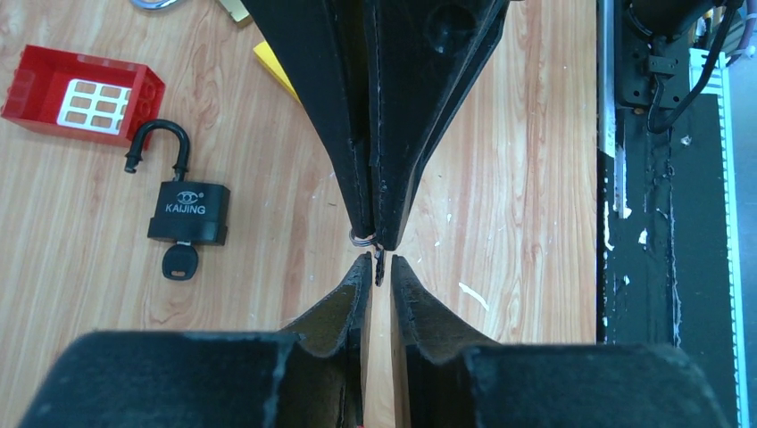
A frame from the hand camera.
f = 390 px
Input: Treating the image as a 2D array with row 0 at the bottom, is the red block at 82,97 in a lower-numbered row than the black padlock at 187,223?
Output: no
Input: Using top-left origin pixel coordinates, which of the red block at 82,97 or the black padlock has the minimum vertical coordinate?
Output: the red block
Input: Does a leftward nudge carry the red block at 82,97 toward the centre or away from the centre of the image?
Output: away from the centre
